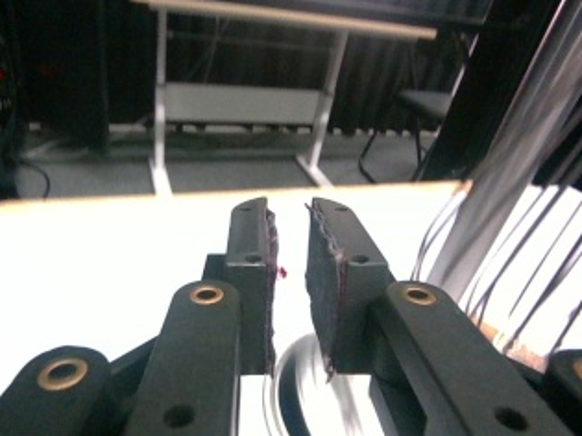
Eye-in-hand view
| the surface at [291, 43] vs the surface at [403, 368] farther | the surface at [291, 43] |
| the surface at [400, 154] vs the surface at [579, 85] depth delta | 2.19 meters |
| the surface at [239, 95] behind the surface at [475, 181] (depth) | 1.45 meters |
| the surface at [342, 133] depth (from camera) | 2.39 meters |
